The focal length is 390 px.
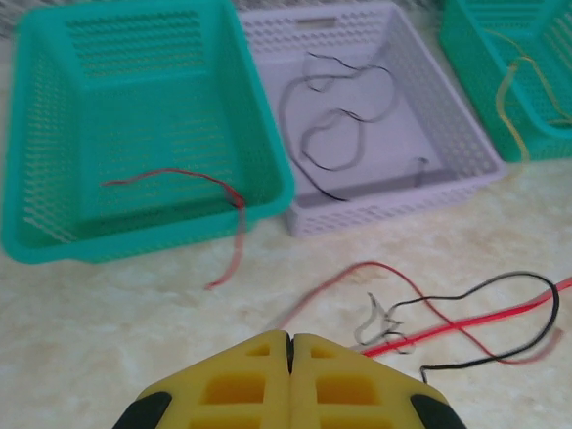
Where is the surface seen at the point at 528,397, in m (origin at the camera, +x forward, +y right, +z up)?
(0.393, 0.251, -0.189)

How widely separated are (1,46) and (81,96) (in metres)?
0.142

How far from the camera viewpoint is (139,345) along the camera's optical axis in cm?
38.8

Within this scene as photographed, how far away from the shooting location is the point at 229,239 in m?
0.453

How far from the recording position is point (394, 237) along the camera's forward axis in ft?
1.551

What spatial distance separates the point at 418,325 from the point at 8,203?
0.422 meters

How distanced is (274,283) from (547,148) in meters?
0.394

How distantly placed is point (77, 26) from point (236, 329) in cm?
43.3

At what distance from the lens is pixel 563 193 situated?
530 mm

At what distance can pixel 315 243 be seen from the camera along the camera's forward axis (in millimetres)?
460

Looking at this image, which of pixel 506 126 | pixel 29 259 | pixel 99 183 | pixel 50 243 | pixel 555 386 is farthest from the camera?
pixel 506 126

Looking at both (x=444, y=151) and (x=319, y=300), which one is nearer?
(x=319, y=300)

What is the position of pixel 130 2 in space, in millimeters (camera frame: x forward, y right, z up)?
(491, -201, 274)

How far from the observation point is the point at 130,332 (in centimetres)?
39.3

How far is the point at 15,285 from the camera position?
406 mm

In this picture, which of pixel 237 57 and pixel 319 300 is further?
pixel 237 57

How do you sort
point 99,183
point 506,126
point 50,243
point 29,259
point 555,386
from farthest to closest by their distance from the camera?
point 506,126
point 99,183
point 555,386
point 50,243
point 29,259

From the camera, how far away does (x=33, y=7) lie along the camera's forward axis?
510 millimetres

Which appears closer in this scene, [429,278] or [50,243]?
[50,243]

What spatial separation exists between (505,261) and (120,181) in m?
0.485

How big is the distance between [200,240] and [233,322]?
0.329 feet

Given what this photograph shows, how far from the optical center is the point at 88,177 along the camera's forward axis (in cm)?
47.4

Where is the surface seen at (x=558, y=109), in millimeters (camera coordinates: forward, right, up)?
(605, 436, 167)
